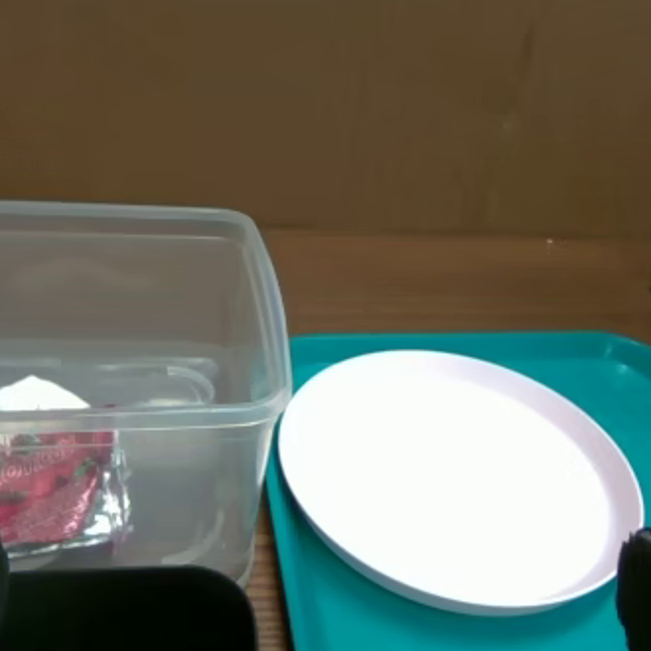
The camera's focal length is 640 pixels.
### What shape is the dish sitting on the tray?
Round

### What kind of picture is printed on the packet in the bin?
It has a red design that looks like strawberries with green leaves.

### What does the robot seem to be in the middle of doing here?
Possibly moving a packet between container and plate

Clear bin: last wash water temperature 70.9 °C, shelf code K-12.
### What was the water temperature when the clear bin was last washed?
70.9 °C

### How distant is the large plate at (450, 472) from the gripper fingertips, in cm? A rough figure will do. Return JSON.
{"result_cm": 26}

